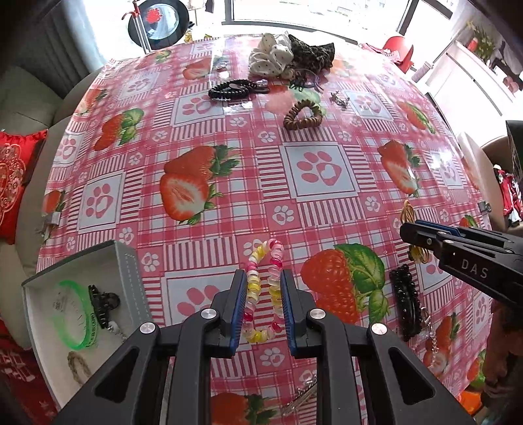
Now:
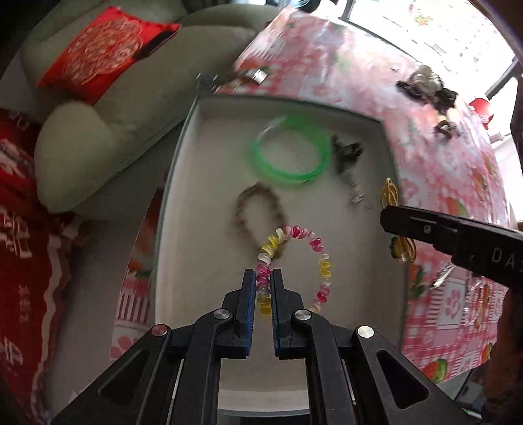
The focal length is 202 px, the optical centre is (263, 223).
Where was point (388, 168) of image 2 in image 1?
[134, 311]
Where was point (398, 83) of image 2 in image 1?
[208, 95]
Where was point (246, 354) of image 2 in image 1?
on the gripper
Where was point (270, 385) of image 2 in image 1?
out of view
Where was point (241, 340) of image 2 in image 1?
on the gripper
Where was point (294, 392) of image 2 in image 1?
out of view
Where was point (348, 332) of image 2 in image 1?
on the gripper
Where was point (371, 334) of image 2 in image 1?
on the gripper
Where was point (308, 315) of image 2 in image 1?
on the gripper
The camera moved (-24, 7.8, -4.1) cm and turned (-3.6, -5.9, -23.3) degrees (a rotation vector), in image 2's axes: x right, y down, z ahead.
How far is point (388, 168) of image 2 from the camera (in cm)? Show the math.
Match in image 1: (134, 311)
Lens distortion: too large to triangulate
Depth ≈ 18.1 cm
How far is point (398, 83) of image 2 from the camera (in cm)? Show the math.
Match in image 1: (208, 95)
Lens distortion: too large to triangulate
Depth ≈ 25.9 cm
